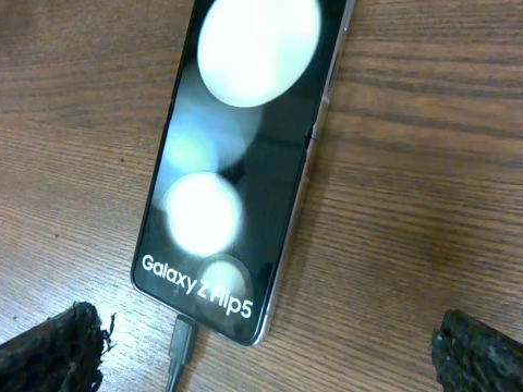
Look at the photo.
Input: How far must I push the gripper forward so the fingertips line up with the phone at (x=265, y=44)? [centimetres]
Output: about 8.2 centimetres
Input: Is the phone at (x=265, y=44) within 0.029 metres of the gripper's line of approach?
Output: no
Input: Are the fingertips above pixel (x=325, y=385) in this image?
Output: yes
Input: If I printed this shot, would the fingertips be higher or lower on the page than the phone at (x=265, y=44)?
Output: lower
